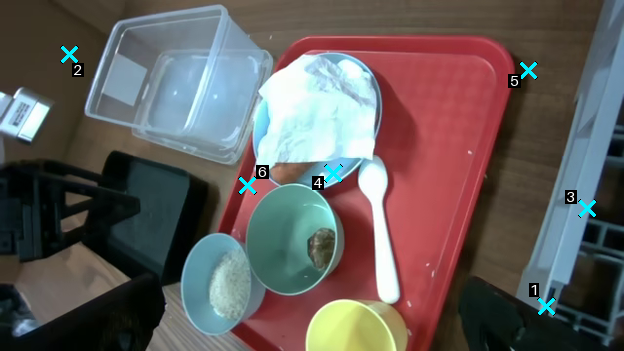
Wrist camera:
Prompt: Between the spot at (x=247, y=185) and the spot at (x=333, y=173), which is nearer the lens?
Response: The spot at (x=333, y=173).

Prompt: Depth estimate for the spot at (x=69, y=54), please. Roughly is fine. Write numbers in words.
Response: Seven hundred seventy-four millimetres.

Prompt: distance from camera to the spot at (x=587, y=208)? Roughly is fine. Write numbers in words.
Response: One hundred eighty-four millimetres.

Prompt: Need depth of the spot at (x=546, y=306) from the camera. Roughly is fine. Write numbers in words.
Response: One hundred eighty-six millimetres.

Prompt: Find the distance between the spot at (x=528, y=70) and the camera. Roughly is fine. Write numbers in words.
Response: Three hundred eight millimetres.

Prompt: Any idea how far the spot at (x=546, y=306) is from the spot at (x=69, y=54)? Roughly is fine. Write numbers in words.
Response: One thousand twelve millimetres.

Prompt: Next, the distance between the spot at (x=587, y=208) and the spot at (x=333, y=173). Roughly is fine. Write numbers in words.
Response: Two hundred thirty-nine millimetres.

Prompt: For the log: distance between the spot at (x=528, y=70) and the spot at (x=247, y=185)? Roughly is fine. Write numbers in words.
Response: Three hundred sixty millimetres.

